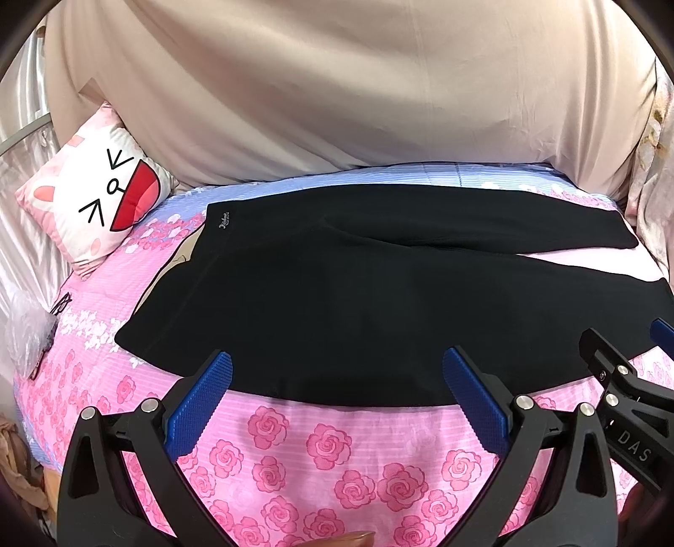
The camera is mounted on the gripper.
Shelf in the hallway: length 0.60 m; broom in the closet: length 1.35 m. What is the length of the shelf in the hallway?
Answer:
0.60 m
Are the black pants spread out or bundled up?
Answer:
The black pants are spread out flat.
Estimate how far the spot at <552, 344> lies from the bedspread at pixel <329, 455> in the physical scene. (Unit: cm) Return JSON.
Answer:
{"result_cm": 24.0}
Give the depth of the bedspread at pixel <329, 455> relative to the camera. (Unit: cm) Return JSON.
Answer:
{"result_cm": 16.6}
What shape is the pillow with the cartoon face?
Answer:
roughly square
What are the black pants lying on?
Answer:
a bed with a pink floral bedspread
